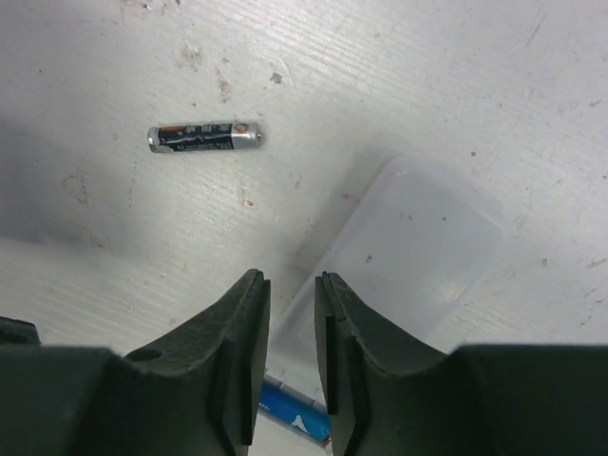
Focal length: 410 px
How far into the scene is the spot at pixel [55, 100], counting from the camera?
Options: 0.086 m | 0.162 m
0.162 m
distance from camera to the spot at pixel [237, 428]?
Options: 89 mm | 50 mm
89 mm
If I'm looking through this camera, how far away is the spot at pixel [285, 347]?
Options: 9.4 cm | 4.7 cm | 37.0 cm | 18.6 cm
18.6 cm
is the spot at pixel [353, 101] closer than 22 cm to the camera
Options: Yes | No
Yes
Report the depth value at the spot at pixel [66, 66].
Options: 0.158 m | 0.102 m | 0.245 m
0.158 m
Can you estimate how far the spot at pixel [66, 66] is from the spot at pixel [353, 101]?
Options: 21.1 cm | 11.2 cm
11.2 cm
